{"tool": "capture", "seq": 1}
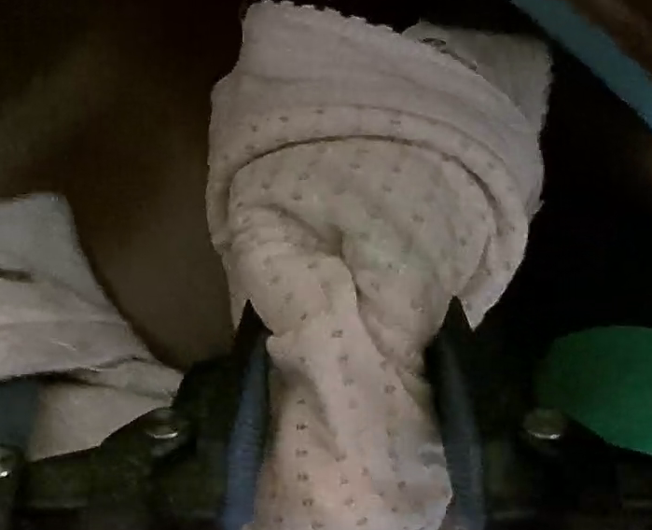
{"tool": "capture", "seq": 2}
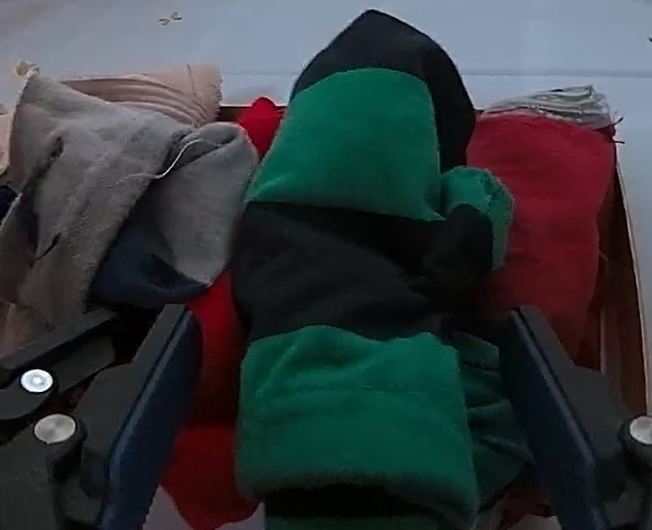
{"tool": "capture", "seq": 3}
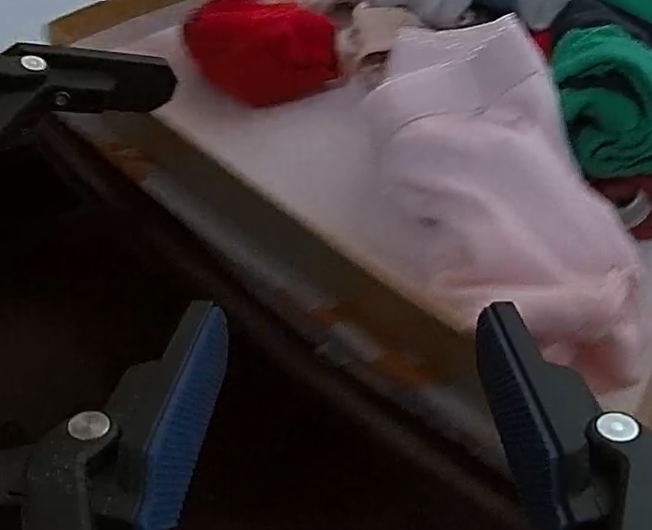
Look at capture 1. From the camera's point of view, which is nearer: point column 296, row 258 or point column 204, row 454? Point column 204, row 454.
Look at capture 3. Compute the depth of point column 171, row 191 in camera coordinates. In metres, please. ~0.224 meters.
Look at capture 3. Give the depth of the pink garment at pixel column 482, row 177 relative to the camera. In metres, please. ~0.187 meters.
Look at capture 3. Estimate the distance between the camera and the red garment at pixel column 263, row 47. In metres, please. ~0.245 meters.
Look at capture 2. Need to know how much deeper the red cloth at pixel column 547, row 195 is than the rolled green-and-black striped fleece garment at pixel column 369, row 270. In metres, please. ~0.033 meters.
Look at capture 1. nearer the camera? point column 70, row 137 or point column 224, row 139 Point column 224, row 139.
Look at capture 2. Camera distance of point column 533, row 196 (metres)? ~0.143 meters.
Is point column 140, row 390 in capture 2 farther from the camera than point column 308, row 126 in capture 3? No.
